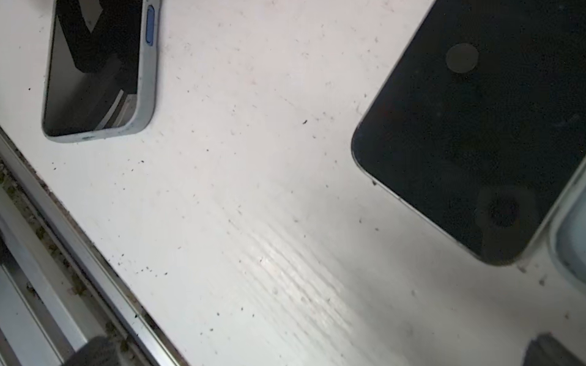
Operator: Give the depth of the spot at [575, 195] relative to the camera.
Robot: 129mm
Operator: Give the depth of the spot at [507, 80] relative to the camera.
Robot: 136mm
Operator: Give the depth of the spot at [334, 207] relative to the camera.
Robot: 169mm
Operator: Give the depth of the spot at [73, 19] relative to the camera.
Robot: 236mm
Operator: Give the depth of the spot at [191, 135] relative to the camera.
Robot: 204mm
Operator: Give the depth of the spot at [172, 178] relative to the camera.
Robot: 207mm
